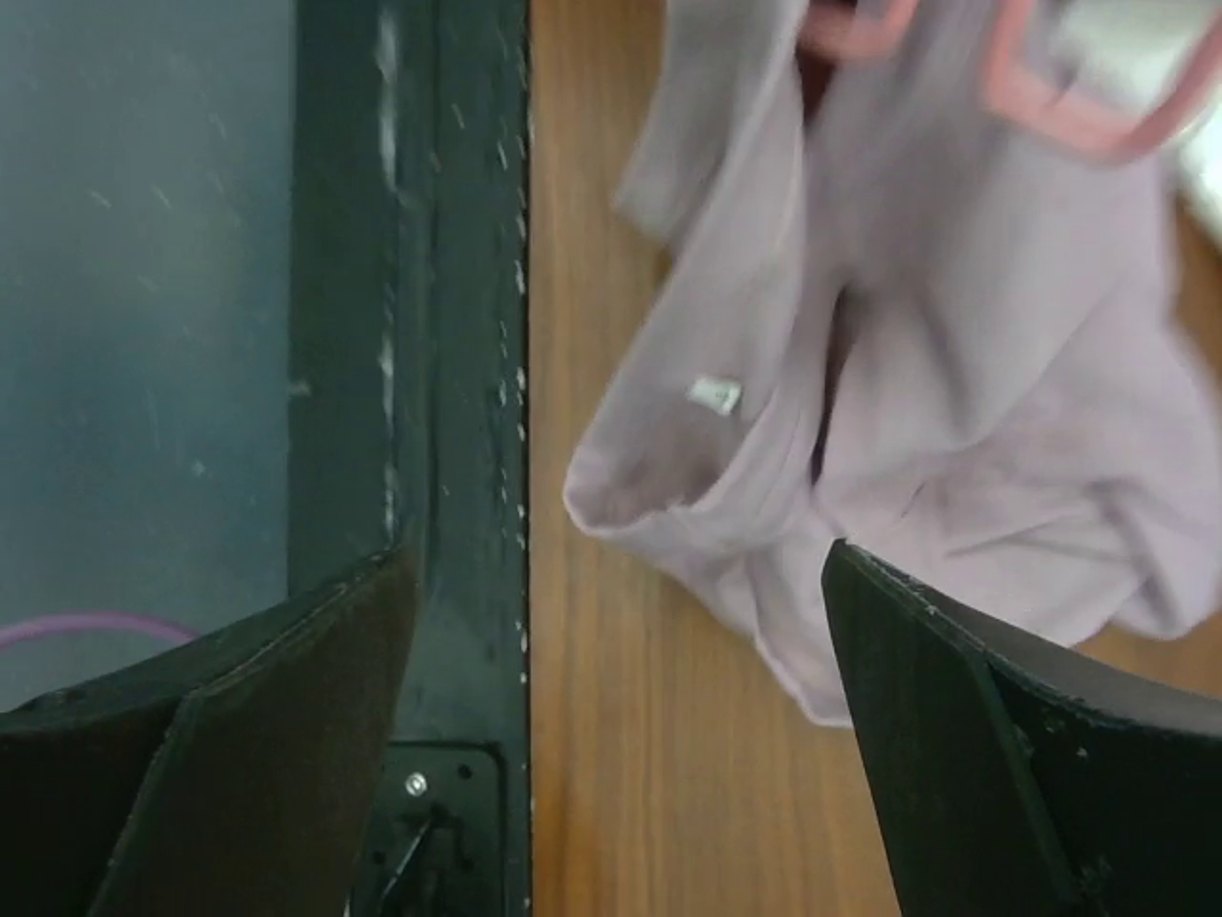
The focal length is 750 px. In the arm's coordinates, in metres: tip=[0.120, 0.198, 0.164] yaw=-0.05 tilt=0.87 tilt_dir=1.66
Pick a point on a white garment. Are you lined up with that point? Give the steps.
White garment: at (1020, 453)
Going straight down, the gripper lands at: (671, 520)
Offset right in the picture ≈ 0.121 m
Offset up in the picture ≈ 0.023 m
Picture right, in the arm's axes = (cos(yaw), sin(yaw)) = (cos(-0.05), sin(-0.05)) = (0.999, -0.050)
Picture up, in the arm's axes = (-sin(yaw), cos(yaw)) = (0.050, 0.999)
Move = offset right × picture right + offset up × picture up = 0.121 × (0.999, -0.050) + 0.023 × (0.050, 0.999) = (0.122, 0.017) m
New position = tip + move = (0.120, 0.198) + (0.122, 0.017) = (0.242, 0.215) m
Distance to move = √(0.122² + 0.017²) = 0.123 m
Lined up (within 0.02 m)? 0.123 ≥ 0.02, so no
